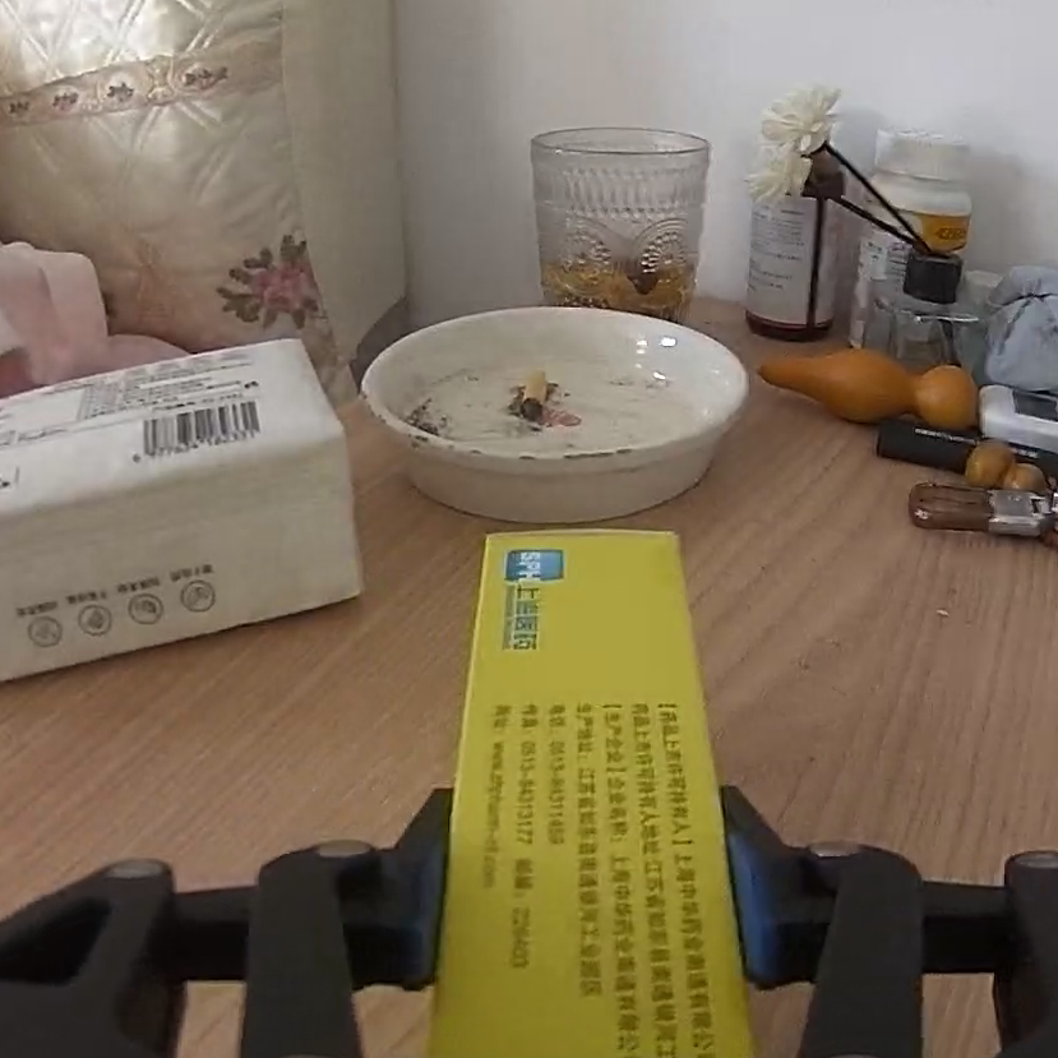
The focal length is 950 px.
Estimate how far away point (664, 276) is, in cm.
38.2
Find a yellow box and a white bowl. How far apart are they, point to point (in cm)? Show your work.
Yellow box: at (590, 947), depth ≈ 10.1 cm
White bowl: at (654, 393), depth ≈ 35.1 cm
Offset in the image plane ≈ 11.4 cm
Depth offset = 35.1 - 10.1 = 25.0 cm
Distance = √(offset in the image plane² + depth offset²) = √(11.4² + 25.0²) = 27.5 cm
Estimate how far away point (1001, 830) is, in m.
0.19
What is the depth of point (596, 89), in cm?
45.2
